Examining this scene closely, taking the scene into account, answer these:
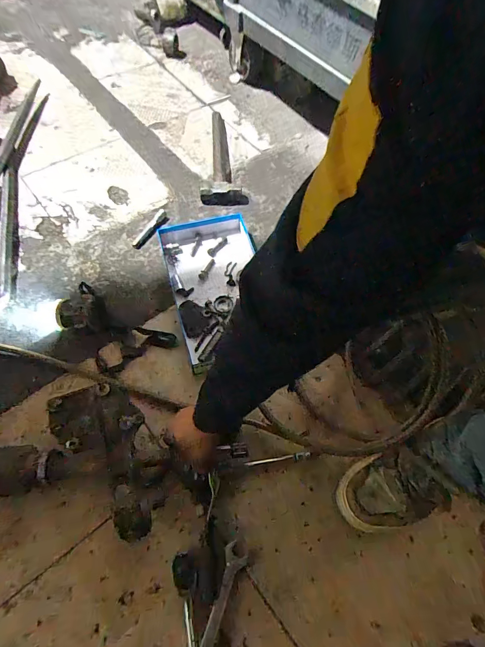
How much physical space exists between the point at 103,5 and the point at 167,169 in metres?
1.31

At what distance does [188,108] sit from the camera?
1.18 m

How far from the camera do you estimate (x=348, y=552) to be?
58.6cm

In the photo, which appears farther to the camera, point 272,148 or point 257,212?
point 272,148

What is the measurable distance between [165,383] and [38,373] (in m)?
0.25

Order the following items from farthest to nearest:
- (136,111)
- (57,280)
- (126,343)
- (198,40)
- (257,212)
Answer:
(198,40) → (136,111) → (257,212) → (57,280) → (126,343)

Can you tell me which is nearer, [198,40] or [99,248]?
[99,248]

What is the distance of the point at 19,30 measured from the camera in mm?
1627

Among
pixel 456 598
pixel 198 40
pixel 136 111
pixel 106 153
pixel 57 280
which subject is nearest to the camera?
pixel 456 598

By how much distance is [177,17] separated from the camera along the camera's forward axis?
5.153 feet

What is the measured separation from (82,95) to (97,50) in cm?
59.5

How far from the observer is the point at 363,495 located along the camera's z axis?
58.7cm

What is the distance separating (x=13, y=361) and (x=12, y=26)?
72.70 inches

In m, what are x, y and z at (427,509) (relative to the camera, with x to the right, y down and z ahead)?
(0.293, 0.295, 0.555)

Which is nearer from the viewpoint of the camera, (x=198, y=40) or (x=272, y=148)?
(x=272, y=148)

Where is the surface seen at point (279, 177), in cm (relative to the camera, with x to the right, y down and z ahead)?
(10.7, -42.4, 101.8)

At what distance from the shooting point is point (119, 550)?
557 mm

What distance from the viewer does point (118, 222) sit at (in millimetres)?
920

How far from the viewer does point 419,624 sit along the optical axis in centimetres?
53.2

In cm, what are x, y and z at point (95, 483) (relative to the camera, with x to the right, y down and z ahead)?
(-24.2, 26.4, 57.6)

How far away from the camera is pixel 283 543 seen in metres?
0.59

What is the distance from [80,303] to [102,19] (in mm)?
1710

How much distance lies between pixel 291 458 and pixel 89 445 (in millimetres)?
346
